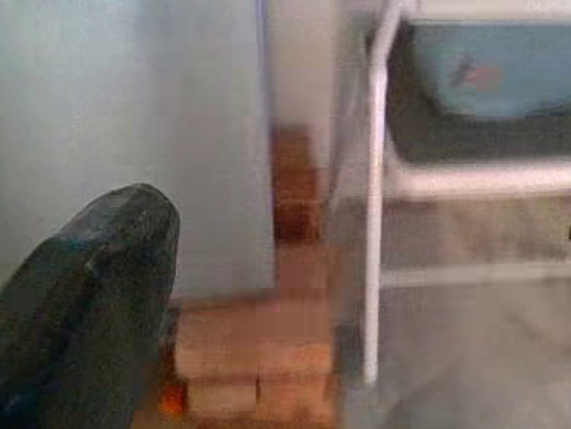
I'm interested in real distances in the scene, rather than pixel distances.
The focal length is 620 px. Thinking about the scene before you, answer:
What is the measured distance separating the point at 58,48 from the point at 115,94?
6.5 centimetres

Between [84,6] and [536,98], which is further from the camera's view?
[536,98]

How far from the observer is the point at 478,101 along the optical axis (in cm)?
79.6

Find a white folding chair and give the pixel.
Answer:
[528, 51]

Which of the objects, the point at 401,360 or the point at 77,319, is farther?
the point at 401,360

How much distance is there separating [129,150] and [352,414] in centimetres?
53.4

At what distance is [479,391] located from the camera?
0.952 m

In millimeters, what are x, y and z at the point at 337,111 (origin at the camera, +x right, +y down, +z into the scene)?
(100, -197, 1163)

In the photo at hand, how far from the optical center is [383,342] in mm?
1021

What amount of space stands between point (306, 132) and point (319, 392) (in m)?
0.516

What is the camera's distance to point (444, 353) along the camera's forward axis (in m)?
1.002

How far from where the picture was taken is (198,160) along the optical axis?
67.2 cm

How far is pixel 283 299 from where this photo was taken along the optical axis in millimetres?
858

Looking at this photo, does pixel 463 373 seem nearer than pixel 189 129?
No

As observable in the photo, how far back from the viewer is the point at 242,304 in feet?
2.812

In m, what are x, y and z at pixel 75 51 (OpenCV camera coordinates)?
(-0.192, -0.150, 0.573)

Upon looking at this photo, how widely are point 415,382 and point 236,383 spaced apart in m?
0.295

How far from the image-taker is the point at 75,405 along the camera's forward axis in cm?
7.0

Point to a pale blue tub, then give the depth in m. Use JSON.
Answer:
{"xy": [559, 75], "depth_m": 0.761}
